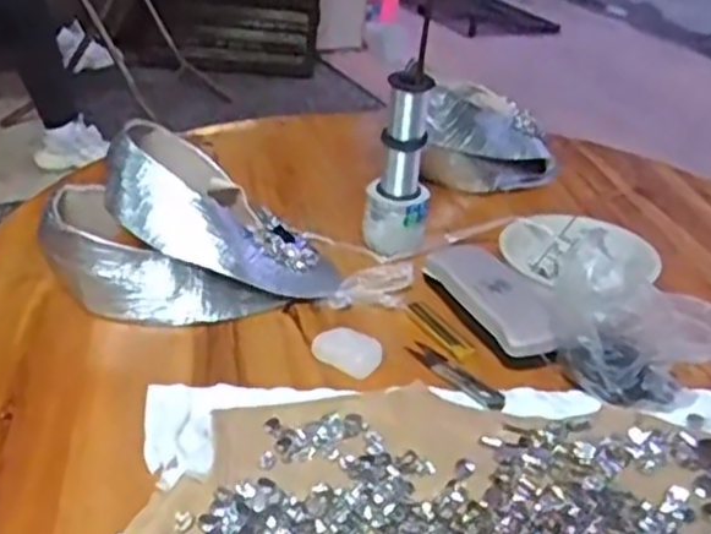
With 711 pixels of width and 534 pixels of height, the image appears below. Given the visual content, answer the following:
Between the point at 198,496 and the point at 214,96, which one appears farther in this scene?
the point at 214,96

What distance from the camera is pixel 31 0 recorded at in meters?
2.19

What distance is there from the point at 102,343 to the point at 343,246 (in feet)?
0.85

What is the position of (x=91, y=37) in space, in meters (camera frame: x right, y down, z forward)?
(-0.712, -0.618, 2.279)

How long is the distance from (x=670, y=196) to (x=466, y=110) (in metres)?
0.29

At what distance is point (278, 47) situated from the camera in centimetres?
278.7

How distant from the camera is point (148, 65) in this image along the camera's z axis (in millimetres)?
2825

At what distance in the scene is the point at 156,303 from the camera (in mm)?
695

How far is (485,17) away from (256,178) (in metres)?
1.96

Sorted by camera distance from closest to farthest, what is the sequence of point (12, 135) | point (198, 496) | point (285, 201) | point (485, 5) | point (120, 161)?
point (198, 496), point (120, 161), point (285, 201), point (12, 135), point (485, 5)

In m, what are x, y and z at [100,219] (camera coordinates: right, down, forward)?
(-0.229, -0.042, 0.762)

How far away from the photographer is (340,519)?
52.4 cm

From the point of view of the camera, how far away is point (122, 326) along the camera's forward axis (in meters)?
0.68

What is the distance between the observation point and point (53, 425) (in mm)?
586

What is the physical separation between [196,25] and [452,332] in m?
2.20

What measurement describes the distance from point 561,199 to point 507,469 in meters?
0.48

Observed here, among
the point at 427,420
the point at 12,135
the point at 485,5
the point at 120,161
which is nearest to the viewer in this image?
the point at 427,420

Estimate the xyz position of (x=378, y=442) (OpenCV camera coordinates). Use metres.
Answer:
(0.016, 0.121, 0.582)

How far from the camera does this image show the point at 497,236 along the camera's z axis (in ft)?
2.75

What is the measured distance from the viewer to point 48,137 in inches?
87.95

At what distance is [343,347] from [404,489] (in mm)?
142

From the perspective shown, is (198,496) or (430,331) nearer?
(198,496)
